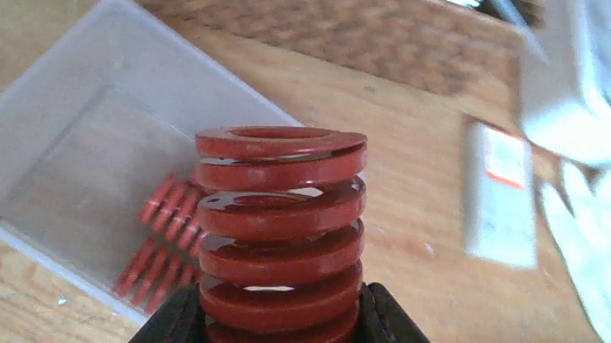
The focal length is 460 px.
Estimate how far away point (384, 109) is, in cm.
33.1
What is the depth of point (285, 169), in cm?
6.3
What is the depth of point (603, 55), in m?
0.316
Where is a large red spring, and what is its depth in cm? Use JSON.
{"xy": [279, 258], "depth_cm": 6.5}
